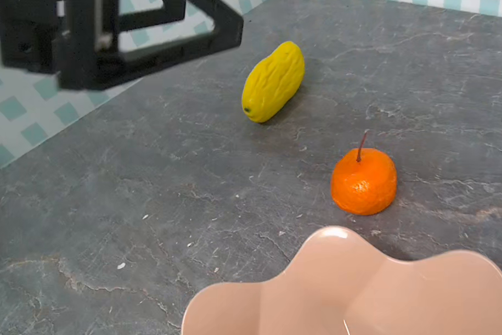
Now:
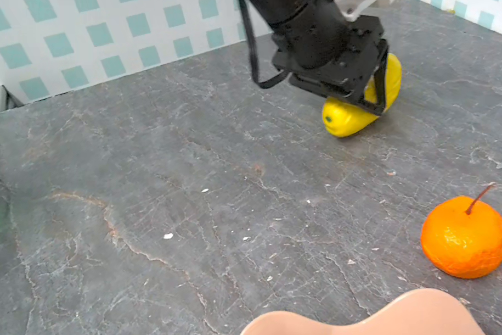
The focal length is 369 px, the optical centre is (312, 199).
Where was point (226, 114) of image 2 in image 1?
[150, 144]
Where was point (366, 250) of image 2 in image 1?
[292, 219]
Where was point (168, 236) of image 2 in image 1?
[121, 266]
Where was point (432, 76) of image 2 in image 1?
[325, 54]
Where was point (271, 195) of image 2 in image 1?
[204, 201]
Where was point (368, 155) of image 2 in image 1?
[281, 140]
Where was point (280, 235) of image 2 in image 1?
[218, 231]
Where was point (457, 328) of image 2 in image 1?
[354, 249]
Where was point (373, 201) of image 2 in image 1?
[291, 177]
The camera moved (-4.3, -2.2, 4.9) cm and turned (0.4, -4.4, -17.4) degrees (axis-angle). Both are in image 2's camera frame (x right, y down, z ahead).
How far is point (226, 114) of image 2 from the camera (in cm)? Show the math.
In image 1: (150, 144)
Lens distortion: small, but non-square pixels can throw off triangulation
Depth by eye ≈ 47.1 cm
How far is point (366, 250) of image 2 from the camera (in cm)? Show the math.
In image 1: (292, 219)
Lens distortion: small
Without the rotation = (292, 219) rotated by (-0.4, 4.4, 17.4) degrees = (314, 219)
Shift in x = 314 − 366 = -52 px
Pixels from centre = 314 − 312 = 2 px
Depth = (focal length × move right − pixels from centre × move ahead) ÷ shift = (369 × (-4.3) − 2 × 4.9) ÷ (-52) = (-1586.7 − 9.8) ÷ (-52) = -1596.5 ÷ (-52) = 30.7 cm
